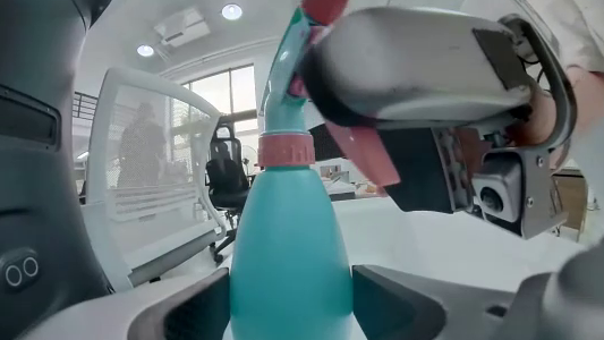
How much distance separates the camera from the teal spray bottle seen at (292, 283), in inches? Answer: 3.2 in
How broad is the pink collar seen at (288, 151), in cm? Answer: 1.9 cm
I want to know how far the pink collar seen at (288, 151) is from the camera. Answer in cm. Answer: 9.5 cm
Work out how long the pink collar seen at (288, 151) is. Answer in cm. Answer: 3.2 cm
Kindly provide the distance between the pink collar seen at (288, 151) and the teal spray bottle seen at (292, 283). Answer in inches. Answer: 2.8 in
